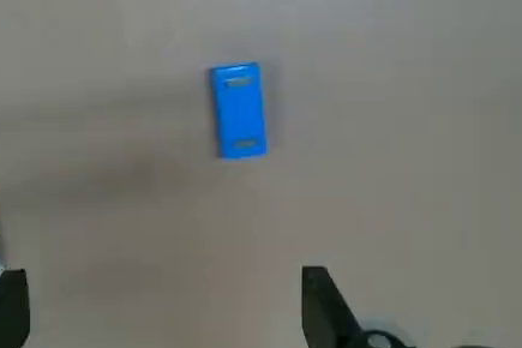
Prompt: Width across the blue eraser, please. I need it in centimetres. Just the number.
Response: 5.3

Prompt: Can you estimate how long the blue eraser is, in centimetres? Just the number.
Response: 10.5

